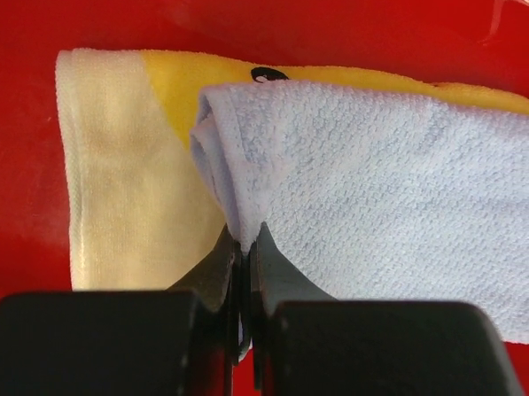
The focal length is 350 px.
Relative to the gripper, the yellow printed towel at column 145, row 218 is on the left.
The fingertips would draw level with the yellow printed towel at column 145, row 218 after a forward move of 1 cm.
